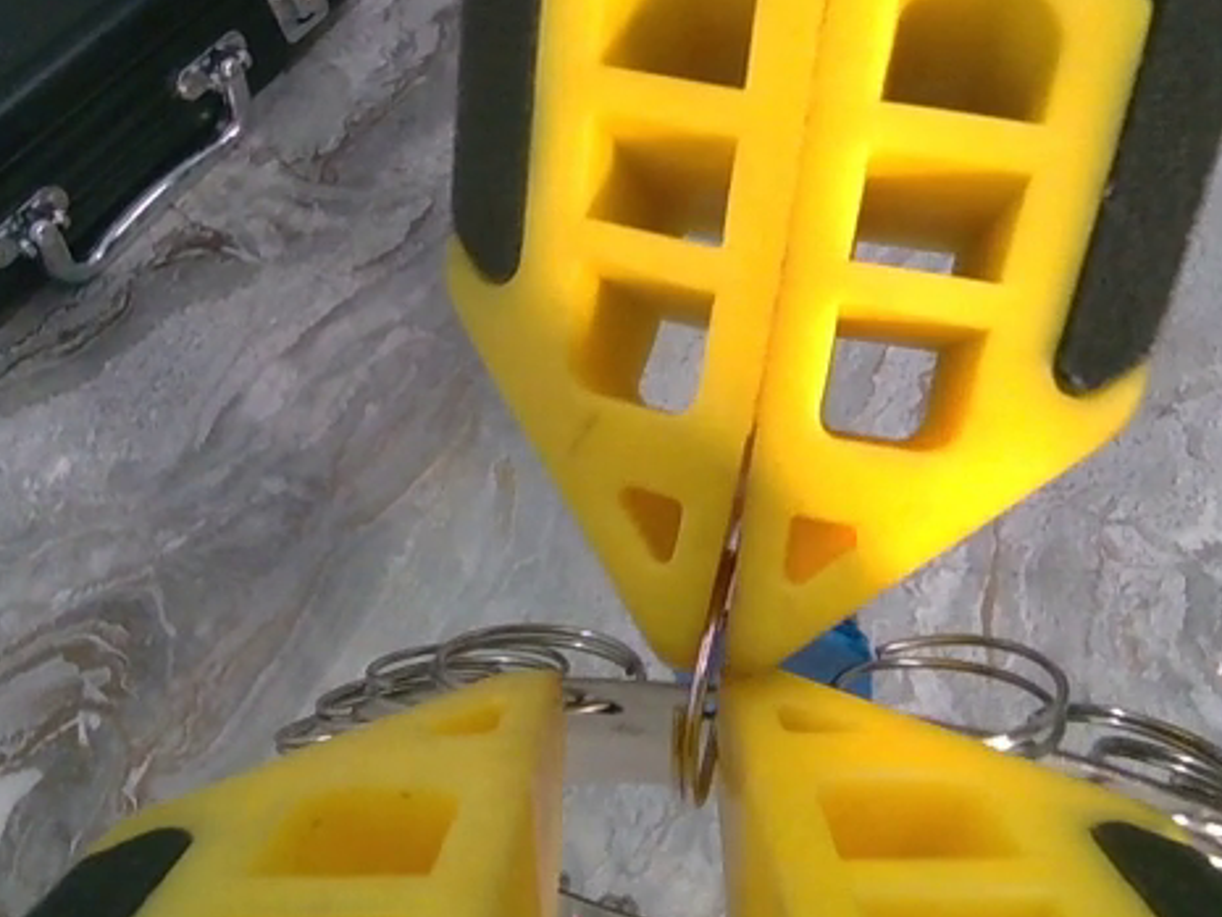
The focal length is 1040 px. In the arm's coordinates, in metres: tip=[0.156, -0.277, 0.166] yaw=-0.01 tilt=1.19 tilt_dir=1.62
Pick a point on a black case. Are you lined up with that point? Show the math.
Black case: at (1, 72)
Going straight down, the gripper lands: below the picture
Error right in the picture ~ -0.228 m
Error up in the picture ~ 0.267 m
Picture right, in the arm's axes = (cos(yaw), sin(yaw)) = (cos(-0.01), sin(-0.01)) = (1.000, -0.010)
Picture up, in the arm's axes = (-sin(yaw), cos(yaw)) = (0.010, 1.000)
Move = error right * picture right + error up * picture up = -0.228 * (1.000, -0.010) + 0.267 * (0.010, 1.000) = (-0.225, 0.269) m
Target = tip + move = (0.156, -0.277) + (-0.225, 0.269) = (-0.069, -0.008) m
Length of the move = sqrt((-0.225)**2 + 0.269**2) = 0.351 m
Lined up (within 0.02 m)? 0.351 >= 0.02, so no
